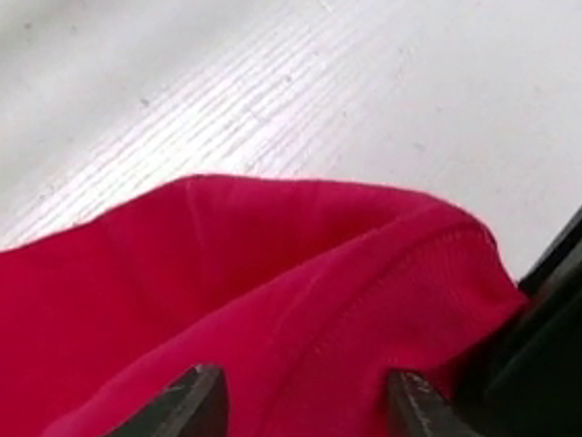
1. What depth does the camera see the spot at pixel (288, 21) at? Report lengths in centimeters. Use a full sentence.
Looking through the camera, the spot at pixel (288, 21) is about 37.4 centimeters away.
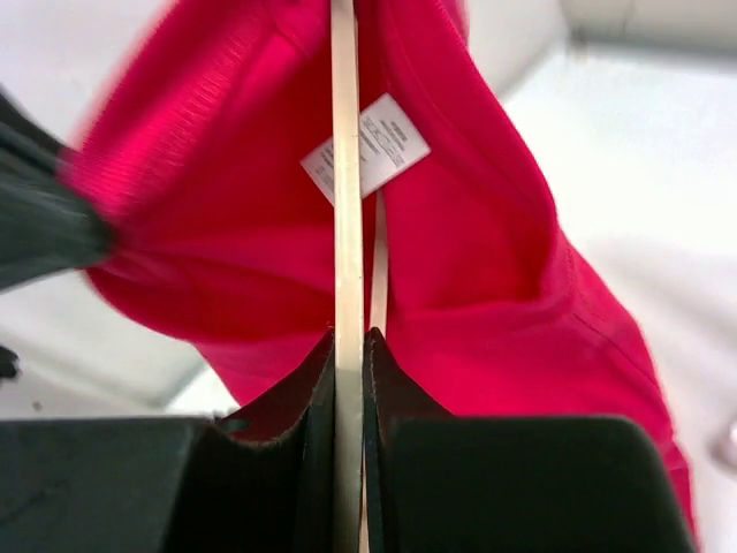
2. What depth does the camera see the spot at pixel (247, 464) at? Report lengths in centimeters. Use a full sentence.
Looking through the camera, the spot at pixel (247, 464) is about 4.1 centimeters away.
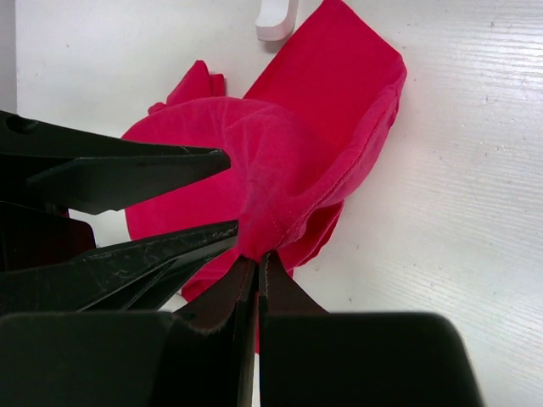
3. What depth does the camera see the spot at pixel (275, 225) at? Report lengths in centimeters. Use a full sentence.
Looking through the camera, the spot at pixel (275, 225) is about 13.3 centimeters away.
